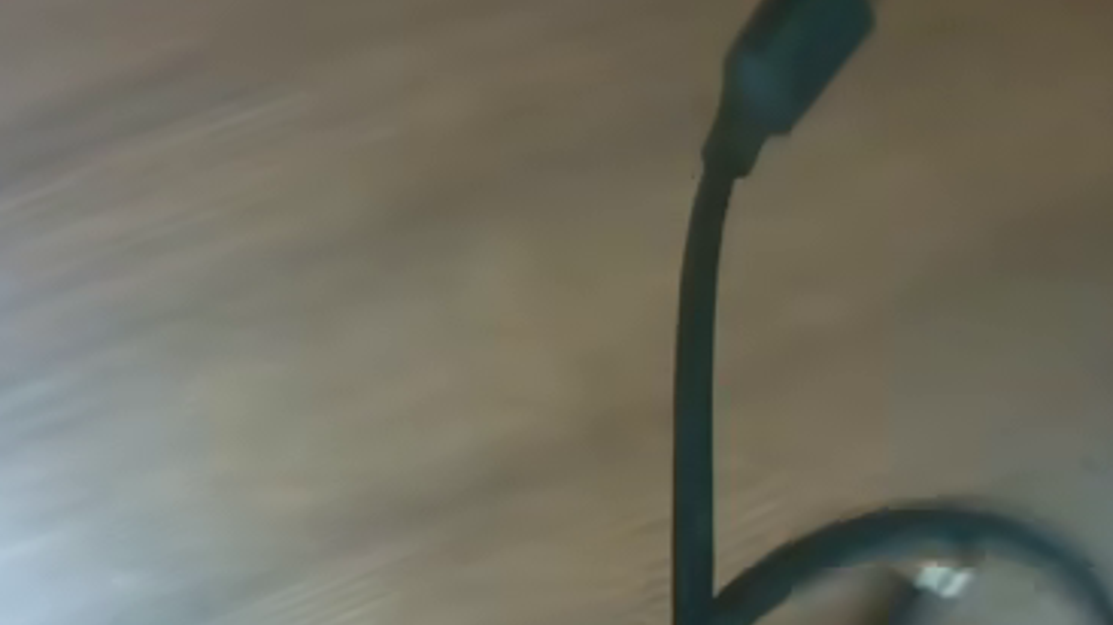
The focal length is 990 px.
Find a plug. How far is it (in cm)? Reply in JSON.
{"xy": [811, 19], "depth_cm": 22.4}
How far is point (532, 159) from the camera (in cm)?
21.7
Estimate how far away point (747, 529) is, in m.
0.22
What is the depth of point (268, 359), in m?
0.21
